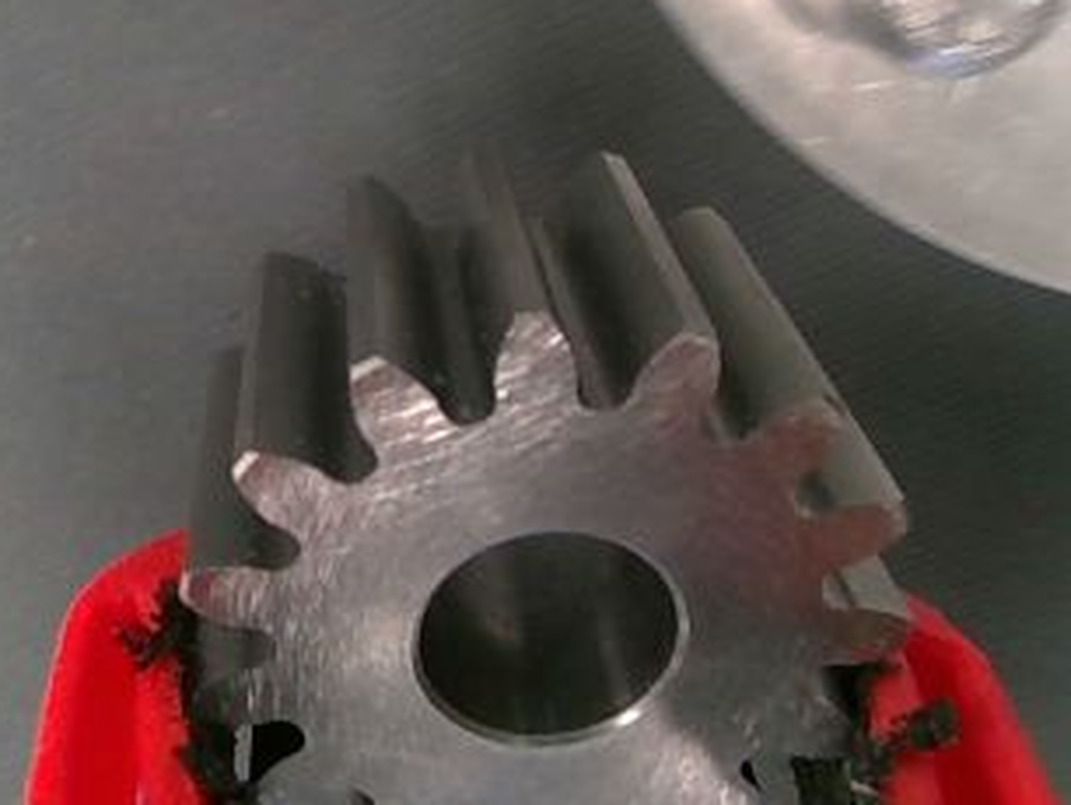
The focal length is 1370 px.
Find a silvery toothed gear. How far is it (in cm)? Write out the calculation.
Pixel: (544, 519)
Edge pixels: (190, 562), (893, 486)
Span in pixels = √((893 − 190)² + (562 − 486)²) = 707 px
True span ≈ 3.9 cm
Depth = focal length × true span ÷ span in pixels = 1370 × 3.9 ÷ 707 = 7.6 cm
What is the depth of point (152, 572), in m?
0.083
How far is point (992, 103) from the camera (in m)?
0.113
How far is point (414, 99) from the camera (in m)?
0.122
